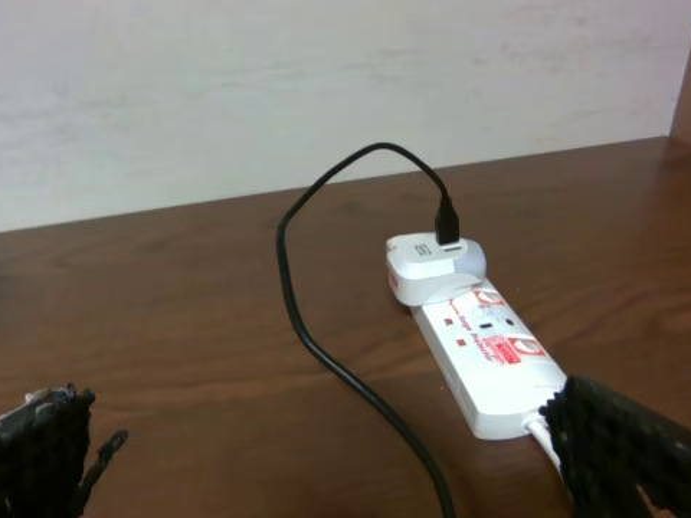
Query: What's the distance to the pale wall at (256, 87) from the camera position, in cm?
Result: 54.8
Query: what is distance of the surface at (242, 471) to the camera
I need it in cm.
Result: 26.6
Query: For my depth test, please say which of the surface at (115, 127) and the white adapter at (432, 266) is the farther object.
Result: surface at (115, 127)
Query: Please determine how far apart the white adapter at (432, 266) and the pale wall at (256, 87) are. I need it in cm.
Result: 33.9
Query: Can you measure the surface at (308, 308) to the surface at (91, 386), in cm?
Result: 17.7
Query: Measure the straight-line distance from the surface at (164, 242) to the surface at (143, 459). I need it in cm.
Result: 29.0
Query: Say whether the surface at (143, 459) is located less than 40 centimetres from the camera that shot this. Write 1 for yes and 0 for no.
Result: 1
